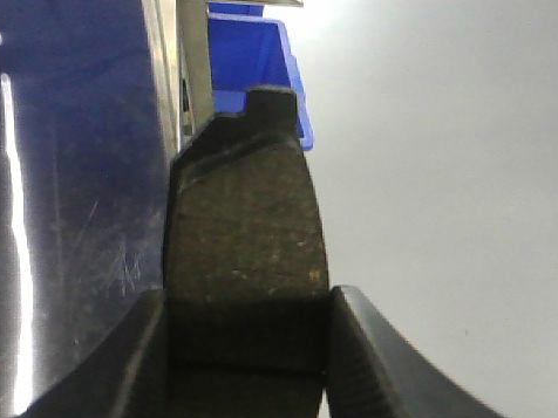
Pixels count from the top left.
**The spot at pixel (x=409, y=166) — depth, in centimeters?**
It's roughly 134.2 centimeters from the lens.

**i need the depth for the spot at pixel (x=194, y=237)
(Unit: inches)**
4.7 inches.

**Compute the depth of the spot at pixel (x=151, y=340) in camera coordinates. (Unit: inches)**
About 3.7 inches.

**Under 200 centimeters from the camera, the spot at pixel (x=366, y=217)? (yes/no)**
yes

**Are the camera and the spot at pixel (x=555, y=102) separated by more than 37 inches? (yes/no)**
yes

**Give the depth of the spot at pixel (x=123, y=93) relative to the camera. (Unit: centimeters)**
It's 42.8 centimeters away.

